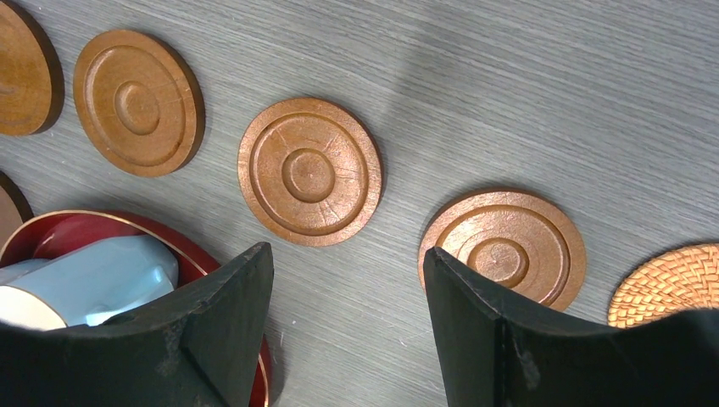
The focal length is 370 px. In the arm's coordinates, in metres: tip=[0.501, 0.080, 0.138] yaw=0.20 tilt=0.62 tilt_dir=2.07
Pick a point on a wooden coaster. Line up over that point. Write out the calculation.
Wooden coaster: pixel (138, 97)
Going straight down, the gripper lands at: (383, 189)
Gap right in the picture: about -0.190 m
Gap up in the picture: about 0.063 m
Picture right, in the arm's axes = (cos(yaw), sin(yaw)) = (cos(0.20), sin(0.20)) = (0.980, 0.199)
Picture up, in the arm's axes = (-sin(yaw), cos(yaw)) = (-0.199, 0.980)
Move = gap right * picture right + gap up * picture up = -0.190 * (0.980, 0.199) + 0.063 * (-0.199, 0.980) = (-0.199, 0.024) m
Target = tip + move = (0.501, 0.080) + (-0.199, 0.024) = (0.302, 0.104) m
Length of the move = sqrt((-0.199)^2 + 0.024^2) = 0.200 m
Lined up already (within 0.02 m)? 0.200 >= 0.02, so no
